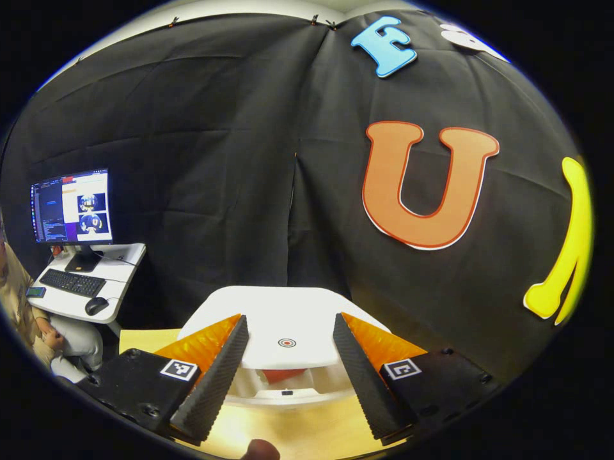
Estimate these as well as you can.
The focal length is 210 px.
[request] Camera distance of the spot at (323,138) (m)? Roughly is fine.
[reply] 0.58 meters.
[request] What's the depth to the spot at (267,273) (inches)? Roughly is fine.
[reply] 32 inches.
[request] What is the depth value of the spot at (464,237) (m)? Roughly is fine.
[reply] 0.30 meters.
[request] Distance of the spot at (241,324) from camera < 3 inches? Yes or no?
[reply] No.
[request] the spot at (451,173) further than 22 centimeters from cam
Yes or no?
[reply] Yes.
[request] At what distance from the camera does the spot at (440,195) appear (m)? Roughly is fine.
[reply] 0.34 meters.
